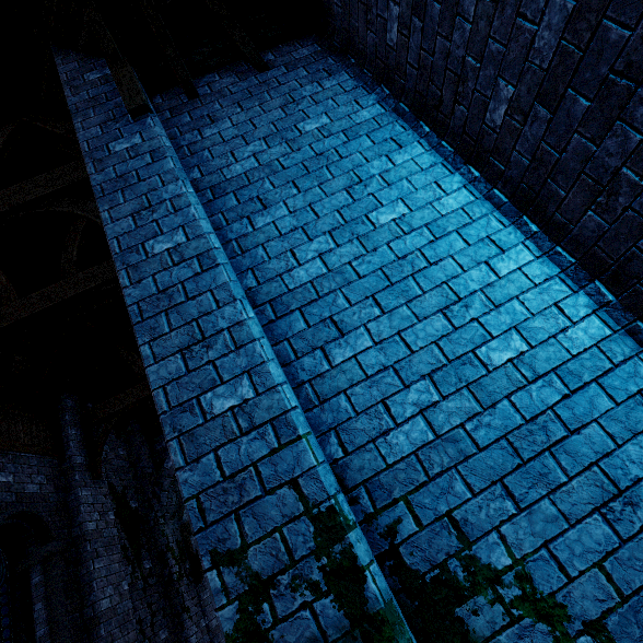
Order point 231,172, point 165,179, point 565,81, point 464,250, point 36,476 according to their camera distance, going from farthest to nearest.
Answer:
point 36,476 → point 231,172 → point 165,179 → point 464,250 → point 565,81

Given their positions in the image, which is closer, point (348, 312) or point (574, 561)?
point (574, 561)

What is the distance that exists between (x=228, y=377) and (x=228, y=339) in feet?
0.93

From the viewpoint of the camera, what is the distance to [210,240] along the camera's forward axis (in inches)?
115

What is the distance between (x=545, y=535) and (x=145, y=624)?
9748 millimetres

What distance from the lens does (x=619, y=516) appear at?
1985 millimetres

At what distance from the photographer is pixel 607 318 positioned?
8.29ft

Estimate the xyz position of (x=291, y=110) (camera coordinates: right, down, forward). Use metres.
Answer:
(-0.34, -2.40, 4.04)

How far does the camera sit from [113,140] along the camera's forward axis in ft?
12.0

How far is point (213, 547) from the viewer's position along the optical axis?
1906mm

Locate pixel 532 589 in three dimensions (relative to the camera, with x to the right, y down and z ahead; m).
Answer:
(1.16, 1.49, 1.89)

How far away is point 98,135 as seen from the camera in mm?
3718

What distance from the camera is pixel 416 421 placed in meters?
2.36

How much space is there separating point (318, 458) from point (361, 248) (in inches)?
70.6

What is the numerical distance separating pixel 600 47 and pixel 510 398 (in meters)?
2.15

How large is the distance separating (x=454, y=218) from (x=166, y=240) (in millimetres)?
2488

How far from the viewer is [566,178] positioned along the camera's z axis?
2.51m

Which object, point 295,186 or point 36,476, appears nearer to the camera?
point 295,186

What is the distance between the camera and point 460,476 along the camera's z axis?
2.18 m

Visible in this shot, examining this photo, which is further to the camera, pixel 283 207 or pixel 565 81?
pixel 283 207

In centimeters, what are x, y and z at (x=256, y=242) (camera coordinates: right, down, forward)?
(-59, -72, 322)

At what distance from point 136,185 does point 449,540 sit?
3776mm

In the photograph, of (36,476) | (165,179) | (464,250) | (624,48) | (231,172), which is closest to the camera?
(624,48)
